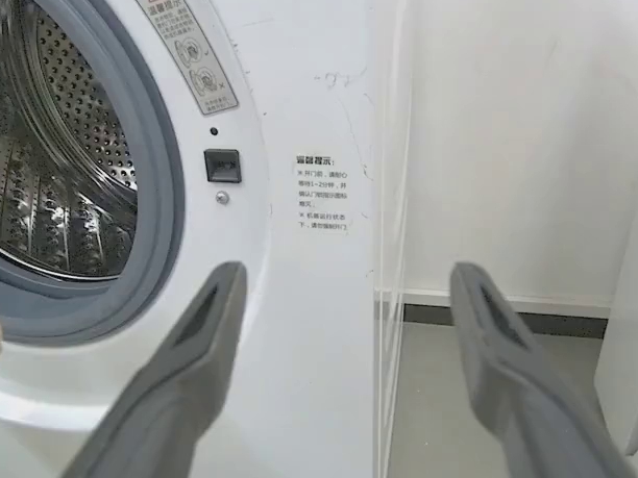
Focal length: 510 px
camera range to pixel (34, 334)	45 centimeters
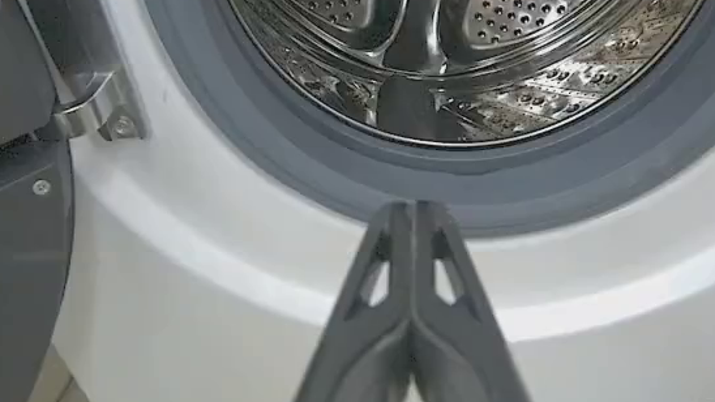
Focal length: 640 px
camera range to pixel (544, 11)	69 centimeters
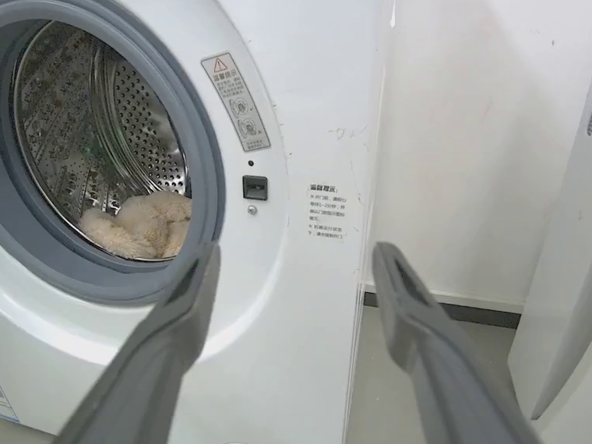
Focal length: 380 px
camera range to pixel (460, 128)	75 centimeters
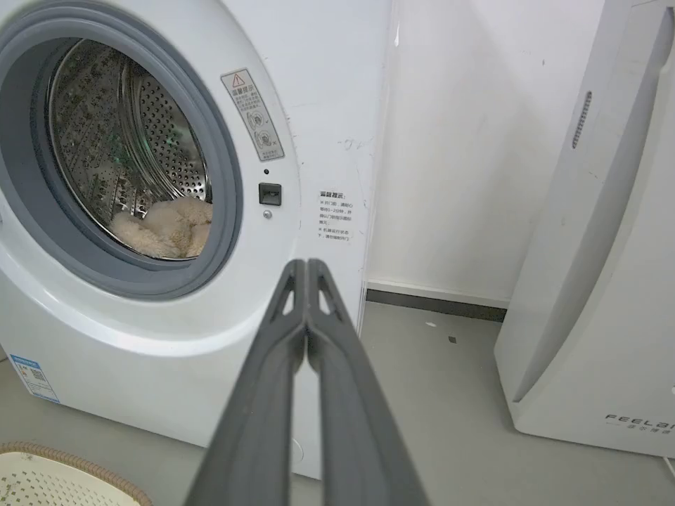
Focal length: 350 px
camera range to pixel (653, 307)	48 centimeters
